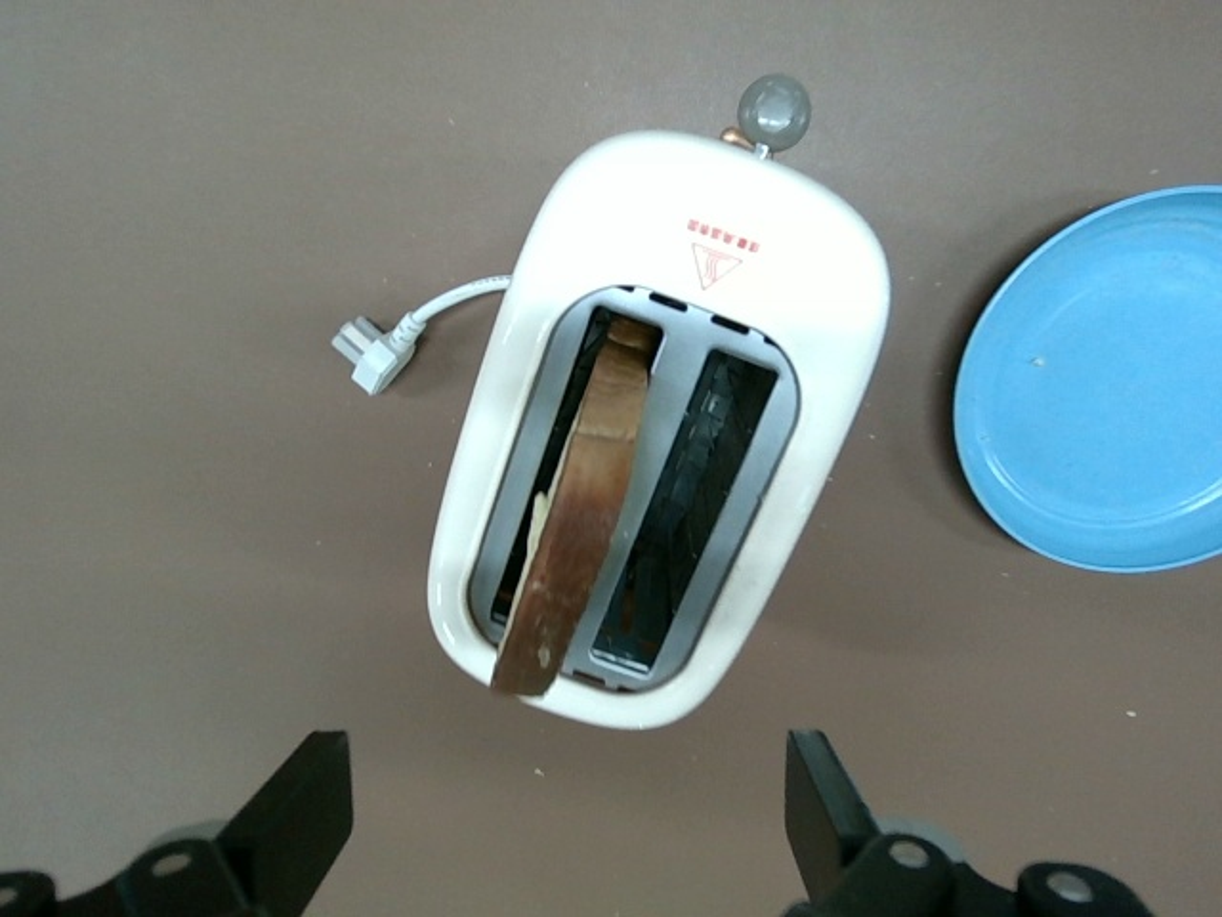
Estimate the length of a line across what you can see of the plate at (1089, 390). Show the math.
Real span ≈ 18.8 cm
Opposite edges: (1088, 216), (1088, 568)
Apparent span = 568 − 216 = 352 px
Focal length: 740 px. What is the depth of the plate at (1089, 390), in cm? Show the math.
Distance from the camera = focal length × real span ÷ apparent span = 740 × 18.8 ÷ 352 = 39.5 cm
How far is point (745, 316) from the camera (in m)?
0.243
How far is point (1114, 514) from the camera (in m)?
0.407
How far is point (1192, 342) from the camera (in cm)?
37.8
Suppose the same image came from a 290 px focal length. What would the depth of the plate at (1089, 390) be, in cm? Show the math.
Distance from the camera = focal length × real span ÷ apparent span = 290 × 18.8 ÷ 352 = 15.5 cm
